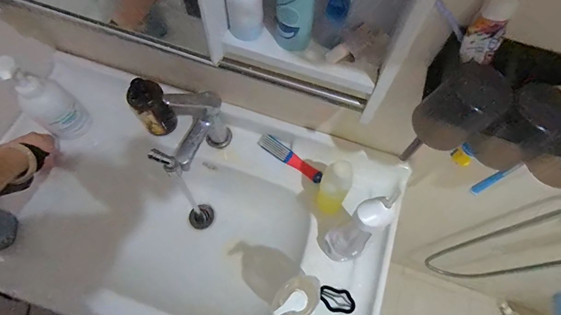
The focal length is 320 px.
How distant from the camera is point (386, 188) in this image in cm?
63.1

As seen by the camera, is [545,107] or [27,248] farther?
[27,248]

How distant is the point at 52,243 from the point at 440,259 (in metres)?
1.05

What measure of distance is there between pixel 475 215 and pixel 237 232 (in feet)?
1.90

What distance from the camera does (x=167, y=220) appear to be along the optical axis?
2.370ft

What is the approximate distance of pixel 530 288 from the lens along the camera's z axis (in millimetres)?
1168

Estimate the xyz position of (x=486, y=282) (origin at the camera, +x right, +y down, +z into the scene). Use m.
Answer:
(0.810, 0.494, 1.221)

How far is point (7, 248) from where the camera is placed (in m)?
0.60

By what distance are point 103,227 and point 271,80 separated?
50.4 cm

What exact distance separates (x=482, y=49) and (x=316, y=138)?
34.7 cm

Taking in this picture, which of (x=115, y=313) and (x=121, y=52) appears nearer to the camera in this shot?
(x=115, y=313)

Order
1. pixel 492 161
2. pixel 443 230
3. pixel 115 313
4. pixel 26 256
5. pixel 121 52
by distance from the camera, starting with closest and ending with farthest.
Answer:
pixel 492 161 < pixel 115 313 < pixel 26 256 < pixel 121 52 < pixel 443 230

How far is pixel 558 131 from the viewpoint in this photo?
1.060ft

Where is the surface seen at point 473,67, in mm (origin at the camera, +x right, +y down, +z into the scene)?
(220, -103, 353)

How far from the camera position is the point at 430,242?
1.00 metres

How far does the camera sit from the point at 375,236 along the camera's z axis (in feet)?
1.93

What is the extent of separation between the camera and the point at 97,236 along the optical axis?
0.67 metres

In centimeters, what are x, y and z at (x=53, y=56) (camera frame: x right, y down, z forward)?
(-46.7, -20.7, 66.5)

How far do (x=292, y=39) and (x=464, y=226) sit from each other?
73.6 centimetres

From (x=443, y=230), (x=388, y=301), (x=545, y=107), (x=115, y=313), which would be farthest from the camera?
(x=388, y=301)

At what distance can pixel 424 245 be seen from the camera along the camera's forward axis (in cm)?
104.2

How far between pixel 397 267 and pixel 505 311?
0.43 meters

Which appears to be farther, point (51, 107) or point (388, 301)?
point (388, 301)
